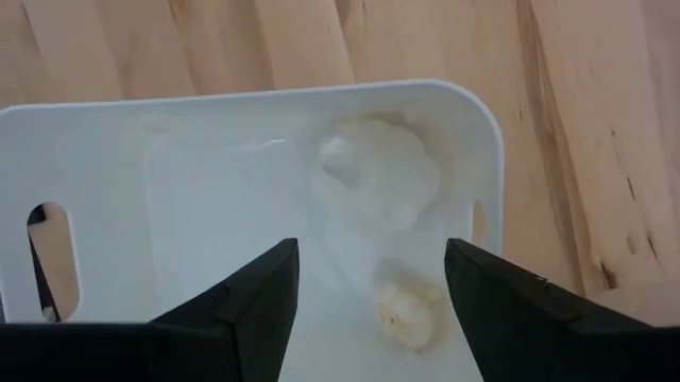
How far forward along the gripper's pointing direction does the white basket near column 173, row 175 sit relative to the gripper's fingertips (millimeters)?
102

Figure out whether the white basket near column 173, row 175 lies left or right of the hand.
left

